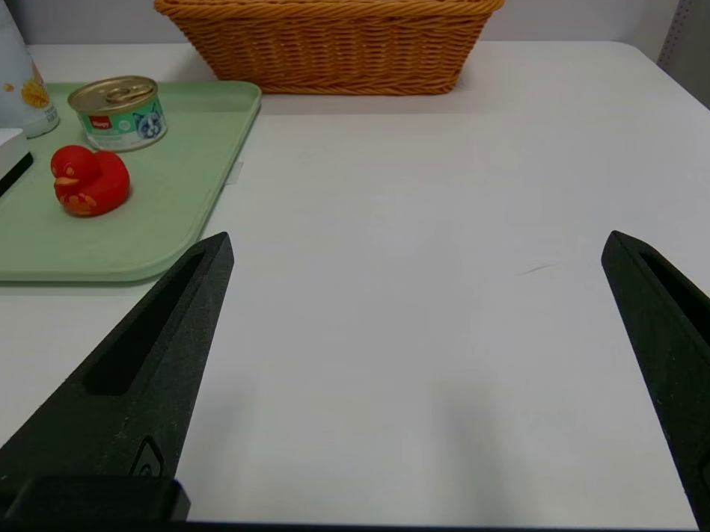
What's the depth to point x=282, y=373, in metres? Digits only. 0.222
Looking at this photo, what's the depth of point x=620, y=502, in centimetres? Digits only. 17.2
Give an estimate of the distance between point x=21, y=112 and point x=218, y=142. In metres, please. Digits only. 0.158
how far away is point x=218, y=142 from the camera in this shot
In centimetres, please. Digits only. 38.2
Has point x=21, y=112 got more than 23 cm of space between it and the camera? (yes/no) Yes.
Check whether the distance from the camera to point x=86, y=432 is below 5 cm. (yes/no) No.
